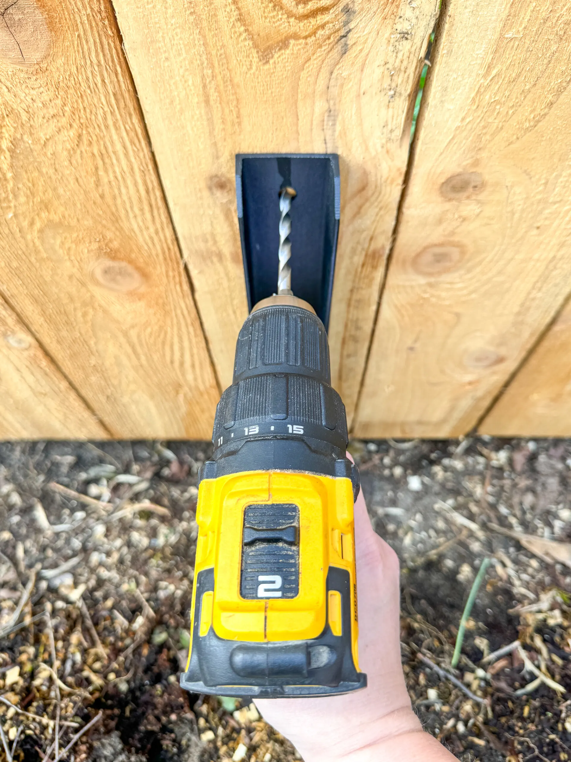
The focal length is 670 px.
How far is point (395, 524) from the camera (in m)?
0.515
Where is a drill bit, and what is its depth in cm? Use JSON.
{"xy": [285, 241], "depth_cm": 34.7}
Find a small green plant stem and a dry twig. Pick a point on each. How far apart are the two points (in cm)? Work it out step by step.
Small green plant stem: pixel (468, 612), depth ~ 47.4 cm
Dry twig: pixel (451, 679), depth ~ 44.8 cm
Difference in the image plane ~ 4.0 cm
Depth difference = 47.4 - 44.8 = 2.6 cm
Straight-line distance = sqrt(difference in the image plane**2 + depth difference**2) = sqrt(4.0**2 + 2.6**2) = 4.8 cm
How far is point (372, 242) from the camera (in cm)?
36.8
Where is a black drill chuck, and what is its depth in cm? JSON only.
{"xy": [281, 401], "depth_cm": 29.8}
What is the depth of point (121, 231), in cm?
36.0
